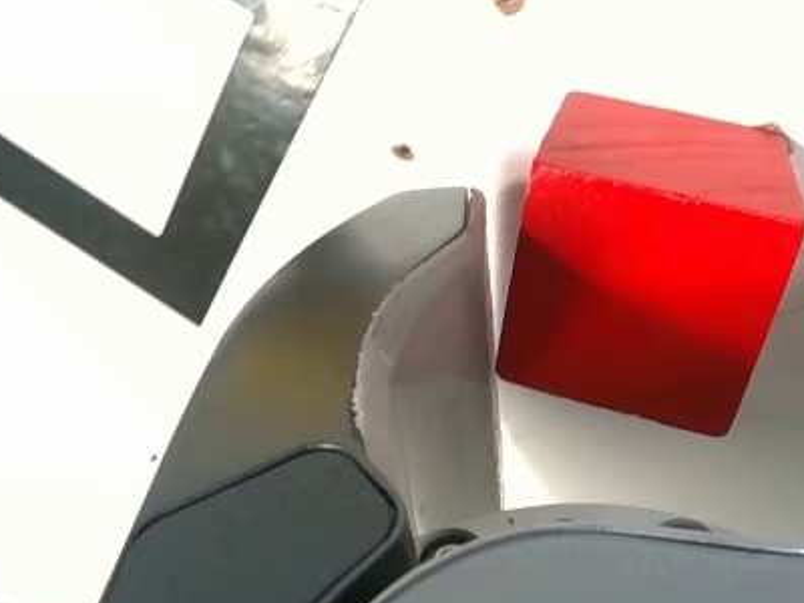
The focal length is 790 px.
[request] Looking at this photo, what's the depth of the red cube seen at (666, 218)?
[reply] Roughly 10.9 cm.
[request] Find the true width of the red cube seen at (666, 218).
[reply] Roughly 3.8 cm.
